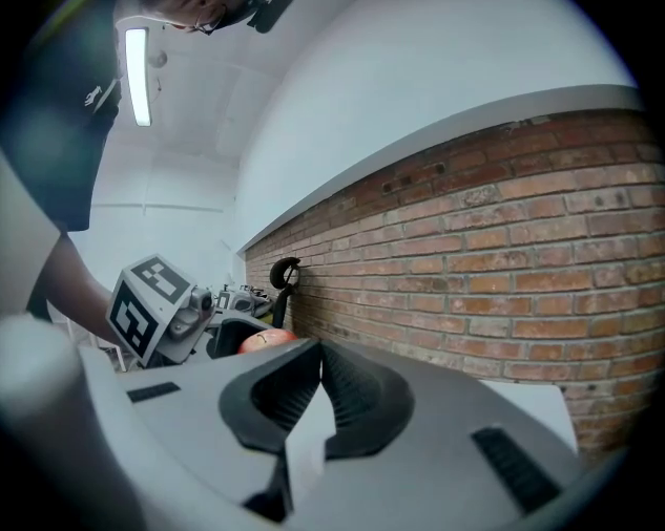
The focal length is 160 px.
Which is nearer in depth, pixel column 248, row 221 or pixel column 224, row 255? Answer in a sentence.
That's pixel column 248, row 221.
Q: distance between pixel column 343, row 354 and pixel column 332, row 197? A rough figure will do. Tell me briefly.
Best guess: 75 cm.
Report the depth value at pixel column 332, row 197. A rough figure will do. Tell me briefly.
Close to 73 cm.
